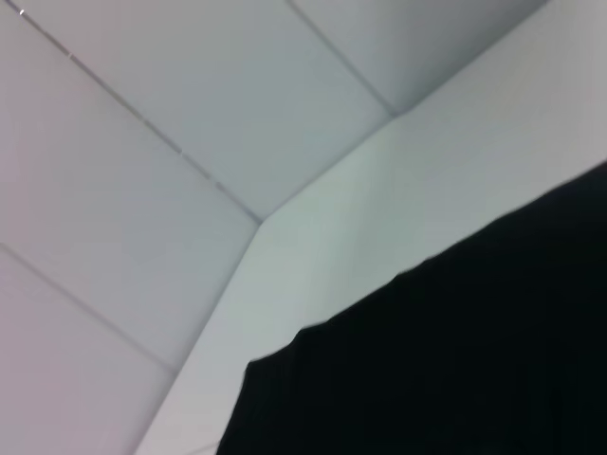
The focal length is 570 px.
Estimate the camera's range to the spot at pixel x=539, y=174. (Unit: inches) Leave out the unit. 20.6
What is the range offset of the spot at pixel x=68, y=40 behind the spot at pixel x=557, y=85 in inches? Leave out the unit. 18.5
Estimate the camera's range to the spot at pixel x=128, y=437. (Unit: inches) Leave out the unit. 35.2
